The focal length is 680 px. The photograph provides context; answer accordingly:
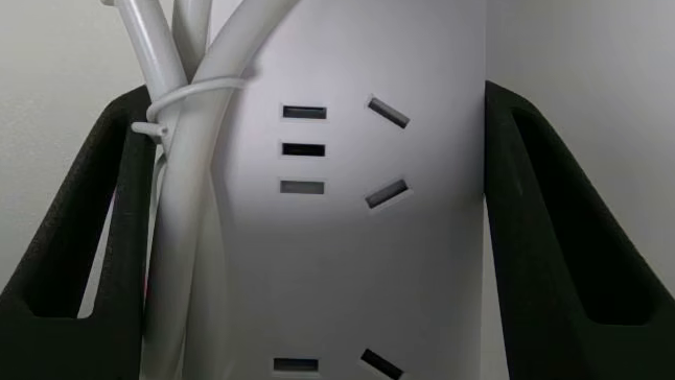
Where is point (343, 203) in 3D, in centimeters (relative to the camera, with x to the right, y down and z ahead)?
(0.1, 0.2, 12.2)

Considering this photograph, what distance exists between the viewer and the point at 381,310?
124 mm

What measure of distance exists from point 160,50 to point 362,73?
3.6 centimetres

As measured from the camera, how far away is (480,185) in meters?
0.13

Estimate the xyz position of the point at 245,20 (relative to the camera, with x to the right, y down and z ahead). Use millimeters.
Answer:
(-16, -29, 114)

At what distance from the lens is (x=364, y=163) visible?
0.402ft

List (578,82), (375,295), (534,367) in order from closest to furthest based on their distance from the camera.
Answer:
1. (534,367)
2. (375,295)
3. (578,82)

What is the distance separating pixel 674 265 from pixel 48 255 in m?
0.18

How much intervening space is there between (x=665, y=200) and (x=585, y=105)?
3.5 centimetres

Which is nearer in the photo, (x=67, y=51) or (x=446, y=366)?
(x=446, y=366)

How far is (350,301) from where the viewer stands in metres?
0.12

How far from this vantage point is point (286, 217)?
0.394 feet

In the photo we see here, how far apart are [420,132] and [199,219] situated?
0.04 metres

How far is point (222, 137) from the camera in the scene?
118 mm

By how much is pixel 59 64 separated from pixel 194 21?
65 mm

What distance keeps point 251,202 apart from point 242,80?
2.1 centimetres

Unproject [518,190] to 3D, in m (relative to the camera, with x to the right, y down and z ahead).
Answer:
(0.028, 0.000, 0.113)

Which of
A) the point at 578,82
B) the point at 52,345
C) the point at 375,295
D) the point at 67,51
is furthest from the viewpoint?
the point at 578,82

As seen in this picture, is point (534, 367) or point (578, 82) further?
point (578, 82)

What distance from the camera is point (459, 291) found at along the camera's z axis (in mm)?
129

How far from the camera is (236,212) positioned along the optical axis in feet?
0.39

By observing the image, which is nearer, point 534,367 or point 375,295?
point 534,367

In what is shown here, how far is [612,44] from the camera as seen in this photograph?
20.5 centimetres
